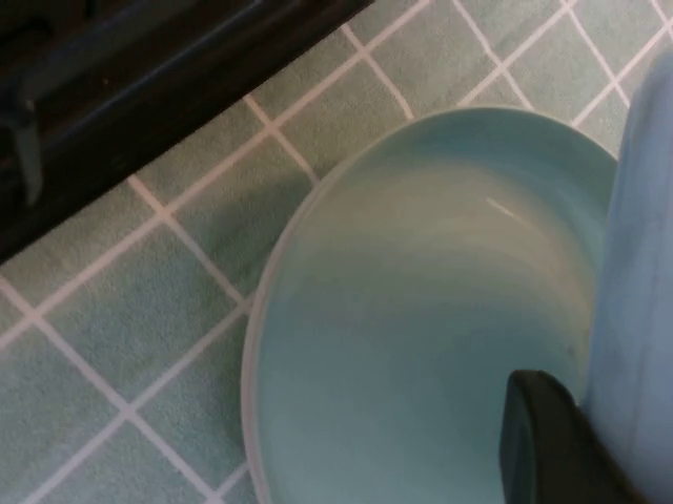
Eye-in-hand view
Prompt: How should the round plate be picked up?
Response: Grip it gently by the rim.

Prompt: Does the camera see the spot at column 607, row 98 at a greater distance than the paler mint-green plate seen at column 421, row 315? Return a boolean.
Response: True

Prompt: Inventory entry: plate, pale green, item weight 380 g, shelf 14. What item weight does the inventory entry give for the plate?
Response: The entry gives an item weight of 380 g.

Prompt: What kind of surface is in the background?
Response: Grey-green tiles with pale grout lines.

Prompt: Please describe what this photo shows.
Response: A pale green, round plate with nothing on it sits on a surface of grey-green tiles with light grout lines. A black object fills the upper left corner. On the right, a pale blue shape and a dark part, probably belonging to the gripper, cover some of the plate.

